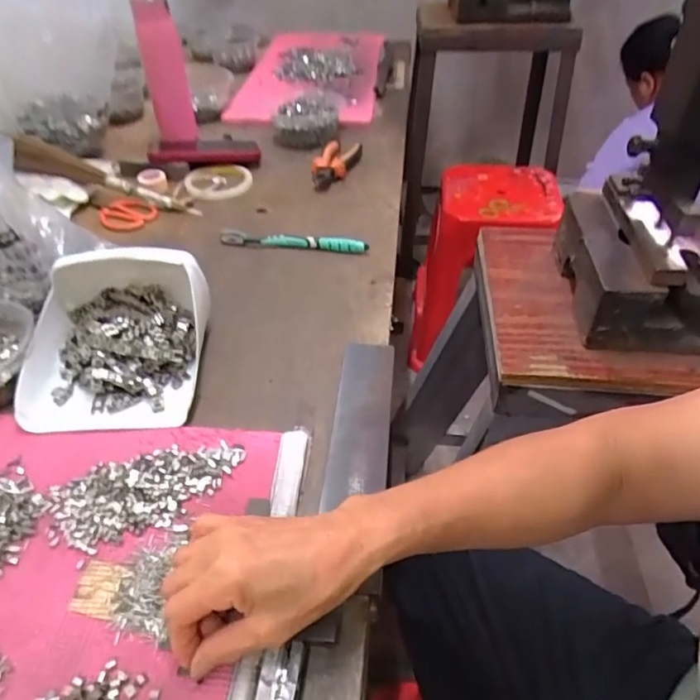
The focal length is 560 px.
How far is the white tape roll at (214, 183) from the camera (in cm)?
85.0
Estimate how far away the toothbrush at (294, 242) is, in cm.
70.4
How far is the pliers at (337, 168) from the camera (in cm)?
88.1
